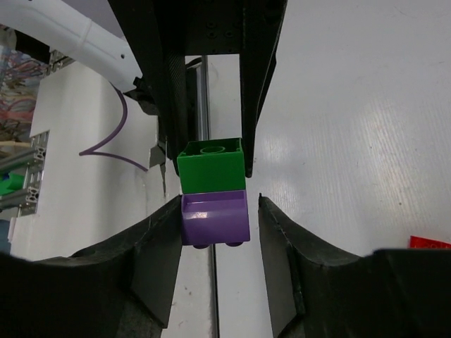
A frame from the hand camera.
How wide is the purple lego from the gripper's point of view (centimeters)? Roughly is fine.
3 cm

How much distance separates the camera from the purple lego (centimeters)? Roughly is fine.
13 cm

